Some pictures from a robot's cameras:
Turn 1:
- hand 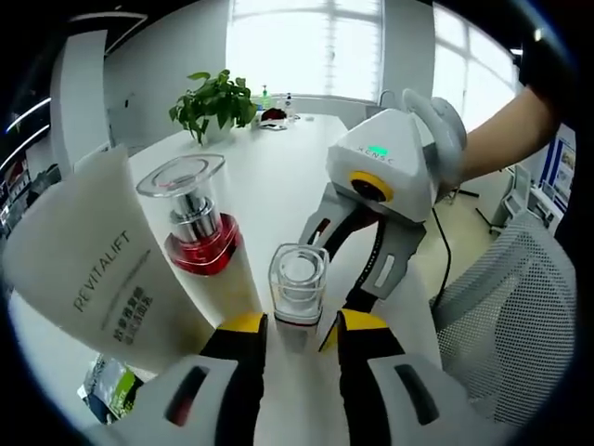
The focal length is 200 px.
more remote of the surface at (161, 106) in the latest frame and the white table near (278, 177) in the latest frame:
the surface at (161, 106) in the latest frame
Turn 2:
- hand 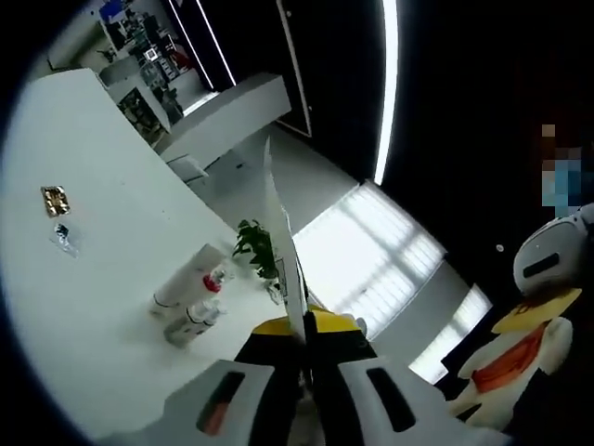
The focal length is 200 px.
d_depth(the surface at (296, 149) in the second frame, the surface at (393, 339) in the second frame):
162.3 cm
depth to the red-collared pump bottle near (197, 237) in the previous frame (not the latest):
8.4 cm
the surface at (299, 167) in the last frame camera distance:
332.9 cm
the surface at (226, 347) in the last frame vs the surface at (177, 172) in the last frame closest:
the surface at (226, 347) in the last frame
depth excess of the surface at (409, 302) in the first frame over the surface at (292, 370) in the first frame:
5.5 cm
